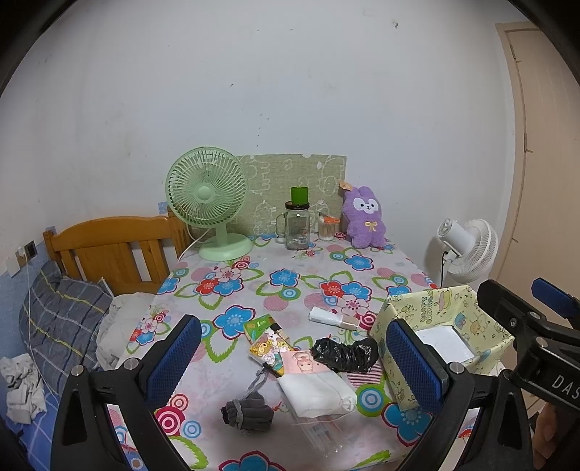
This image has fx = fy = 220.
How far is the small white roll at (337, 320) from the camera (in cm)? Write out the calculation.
Real span ≈ 9.7 cm
Edge pixels: (309, 312), (359, 326)
Apparent span = √((359 − 309)² + (326 − 312)²) = 52 px
Distance = focal length × real span ÷ apparent span = 220 × 9.7 ÷ 52 = 41.0 cm
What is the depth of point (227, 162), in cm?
49.6
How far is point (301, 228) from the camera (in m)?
0.672
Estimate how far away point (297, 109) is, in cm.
63.4
